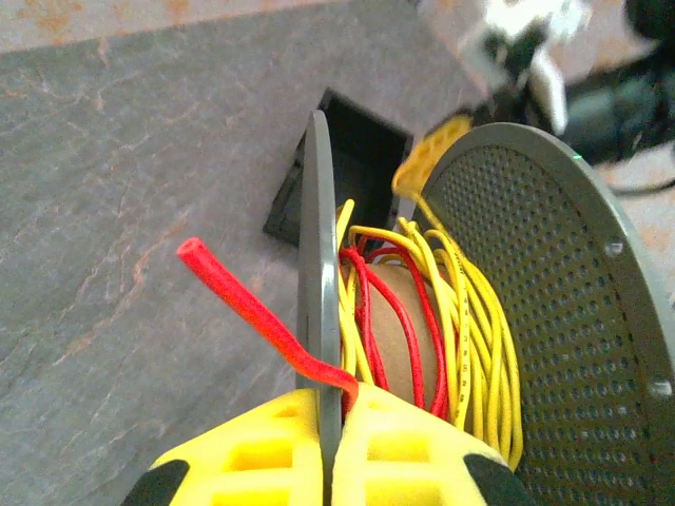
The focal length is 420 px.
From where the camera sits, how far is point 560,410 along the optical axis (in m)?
0.10

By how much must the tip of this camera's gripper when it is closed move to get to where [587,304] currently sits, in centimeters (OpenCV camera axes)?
(5.8, -2.3, 0.2)

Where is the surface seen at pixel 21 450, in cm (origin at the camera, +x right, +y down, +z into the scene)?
(-23.3, 14.8, 30.8)

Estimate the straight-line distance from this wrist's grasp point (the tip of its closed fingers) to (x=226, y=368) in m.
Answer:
0.32

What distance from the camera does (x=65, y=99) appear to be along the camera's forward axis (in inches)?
16.94

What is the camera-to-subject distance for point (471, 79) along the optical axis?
2.447 feet

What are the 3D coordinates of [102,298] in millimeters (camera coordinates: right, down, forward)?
(-206, 40, 370)

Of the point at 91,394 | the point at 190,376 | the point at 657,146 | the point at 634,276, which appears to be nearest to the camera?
the point at 634,276

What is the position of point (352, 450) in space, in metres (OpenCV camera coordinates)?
(0.003, 0.031, 0.064)

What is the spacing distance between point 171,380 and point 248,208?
0.20 m

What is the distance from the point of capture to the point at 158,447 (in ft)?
1.12

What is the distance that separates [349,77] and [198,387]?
0.48m

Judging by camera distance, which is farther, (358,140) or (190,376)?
(358,140)

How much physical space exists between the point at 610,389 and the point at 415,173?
0.22m

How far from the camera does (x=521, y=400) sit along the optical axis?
0.12 m

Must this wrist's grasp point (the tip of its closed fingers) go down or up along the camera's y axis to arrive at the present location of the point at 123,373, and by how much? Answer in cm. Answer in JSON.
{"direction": "down", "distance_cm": 6.8}

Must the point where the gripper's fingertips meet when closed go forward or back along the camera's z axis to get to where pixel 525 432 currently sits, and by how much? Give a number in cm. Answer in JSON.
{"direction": "forward", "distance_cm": 1.9}

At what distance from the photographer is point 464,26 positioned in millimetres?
776

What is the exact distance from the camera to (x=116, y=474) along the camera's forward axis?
0.33 metres

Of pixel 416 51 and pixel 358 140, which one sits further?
pixel 416 51

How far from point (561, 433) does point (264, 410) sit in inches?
2.96

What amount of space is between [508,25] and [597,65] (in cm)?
59.6

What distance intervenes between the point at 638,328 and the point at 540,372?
31 mm

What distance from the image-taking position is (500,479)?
56 millimetres

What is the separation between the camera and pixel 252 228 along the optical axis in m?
0.46

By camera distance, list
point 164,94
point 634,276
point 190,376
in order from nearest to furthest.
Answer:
point 634,276 → point 190,376 → point 164,94

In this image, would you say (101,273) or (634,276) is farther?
(101,273)
